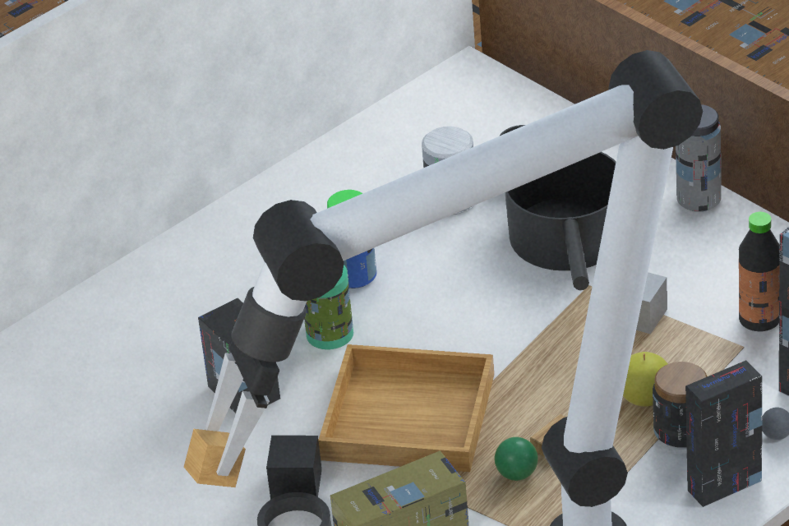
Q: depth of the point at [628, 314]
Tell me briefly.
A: Looks like 374 centimetres.
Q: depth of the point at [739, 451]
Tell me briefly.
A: Looks like 403 centimetres.
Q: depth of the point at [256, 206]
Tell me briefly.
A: Looks like 460 centimetres.
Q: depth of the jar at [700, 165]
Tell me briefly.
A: Looks like 446 centimetres.
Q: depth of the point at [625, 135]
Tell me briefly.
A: Looks like 357 centimetres.
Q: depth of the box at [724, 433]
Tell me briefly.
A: Looks like 399 centimetres.
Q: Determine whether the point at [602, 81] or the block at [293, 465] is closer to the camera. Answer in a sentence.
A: It looks like the block at [293, 465] is nearer.
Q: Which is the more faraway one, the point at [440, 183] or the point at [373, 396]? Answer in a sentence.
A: The point at [373, 396] is deeper.
